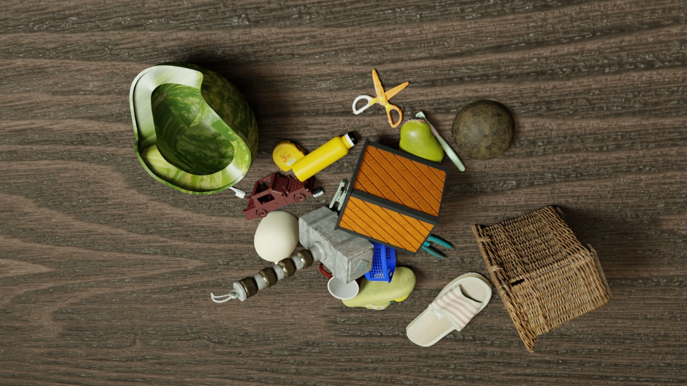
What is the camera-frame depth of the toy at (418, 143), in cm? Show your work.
Opposite edges: (398, 145), (441, 145)
Physical span across the view ~ 8.4 cm
Span in pixels = 441 - 398 = 43 px
Focal length ~ 490 px
Depth = focal length * physical span / span in pixels = 490 * 8.4 / 43 = 95.7 cm
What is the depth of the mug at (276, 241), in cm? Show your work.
Opposite edges: (275, 210), (275, 264)
Physical span across the view ~ 12.4 cm
Span in pixels = 264 - 210 = 54 px
Depth = focal length * physical span / span in pixels = 490 * 12.4 / 54 = 112.5 cm
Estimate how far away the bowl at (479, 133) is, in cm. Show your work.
Opposite edges: (451, 129), (515, 129)
Physical span across the view ~ 12.2 cm
Span in pixels = 515 - 451 = 64 px
Depth = focal length * physical span / span in pixels = 490 * 12.2 / 64 = 93.4 cm
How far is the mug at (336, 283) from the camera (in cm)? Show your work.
Opposite edges: (319, 269), (359, 289)
Physical span across the view ~ 10.6 cm
Span in pixels = sqrt((359 - 319)**2 + (289 - 269)**2) = 45 px
Depth = focal length * physical span / span in pixels = 490 * 10.6 / 45 = 115.4 cm
